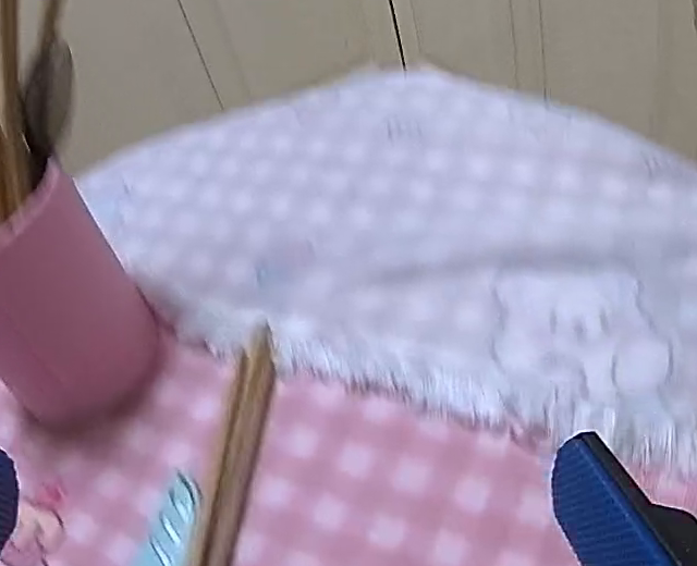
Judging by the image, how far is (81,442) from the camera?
28.7 centimetres

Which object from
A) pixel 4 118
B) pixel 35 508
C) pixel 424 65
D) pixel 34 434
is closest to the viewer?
pixel 4 118

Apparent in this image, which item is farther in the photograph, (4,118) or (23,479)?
(23,479)

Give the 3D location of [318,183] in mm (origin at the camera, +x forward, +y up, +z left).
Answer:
(365, 54, 16)

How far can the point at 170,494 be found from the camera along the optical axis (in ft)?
0.85

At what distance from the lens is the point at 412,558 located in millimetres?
227

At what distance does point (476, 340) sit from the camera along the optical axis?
280 millimetres

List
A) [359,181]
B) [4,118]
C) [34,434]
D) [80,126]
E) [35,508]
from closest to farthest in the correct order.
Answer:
[4,118], [35,508], [34,434], [359,181], [80,126]

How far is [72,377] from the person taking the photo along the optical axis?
0.890 ft

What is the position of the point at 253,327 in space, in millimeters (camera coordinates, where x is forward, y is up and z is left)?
(307, -20, 44)

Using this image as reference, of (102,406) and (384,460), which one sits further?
(102,406)

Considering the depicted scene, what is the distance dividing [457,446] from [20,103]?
8.57 inches

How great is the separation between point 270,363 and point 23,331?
0.11 m

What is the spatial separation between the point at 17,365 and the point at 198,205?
0.504 feet

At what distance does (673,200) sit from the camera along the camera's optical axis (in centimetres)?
30.1

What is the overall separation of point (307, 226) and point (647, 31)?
0.68m

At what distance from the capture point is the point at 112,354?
283mm

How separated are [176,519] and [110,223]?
20.1 cm

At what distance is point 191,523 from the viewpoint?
0.25 meters

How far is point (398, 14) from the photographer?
1.40 meters

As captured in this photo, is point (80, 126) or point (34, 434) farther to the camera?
point (80, 126)

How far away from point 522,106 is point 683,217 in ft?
0.40

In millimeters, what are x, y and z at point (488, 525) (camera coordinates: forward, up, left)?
(229, -87, -51)
